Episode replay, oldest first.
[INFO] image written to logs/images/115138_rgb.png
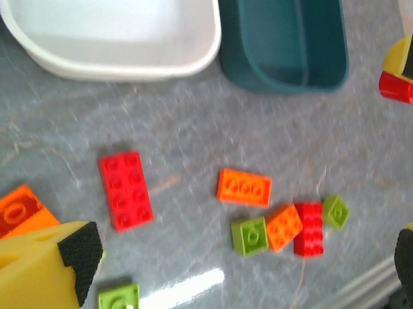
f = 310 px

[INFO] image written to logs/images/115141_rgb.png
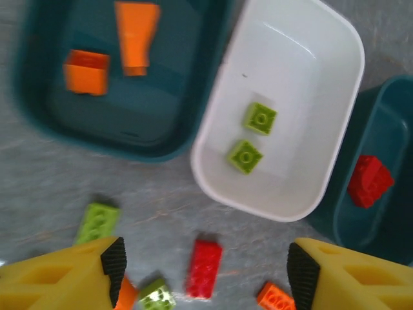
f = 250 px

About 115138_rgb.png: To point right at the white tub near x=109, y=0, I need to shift 13.4 cm left and 5.2 cm up.
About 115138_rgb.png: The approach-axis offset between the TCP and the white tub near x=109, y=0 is 24.1 cm.
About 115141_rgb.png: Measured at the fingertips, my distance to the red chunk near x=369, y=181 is 34.4 cm.
